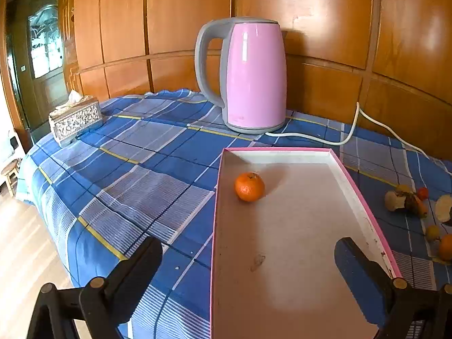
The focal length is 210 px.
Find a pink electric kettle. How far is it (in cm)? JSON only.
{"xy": [252, 62], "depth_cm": 35.1}
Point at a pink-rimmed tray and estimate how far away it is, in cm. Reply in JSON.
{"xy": [284, 306], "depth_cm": 16.9}
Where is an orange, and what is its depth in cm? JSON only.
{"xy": [248, 184], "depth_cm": 26.3}
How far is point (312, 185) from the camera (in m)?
0.309
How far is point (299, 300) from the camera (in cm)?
17.4
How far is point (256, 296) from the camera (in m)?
0.179
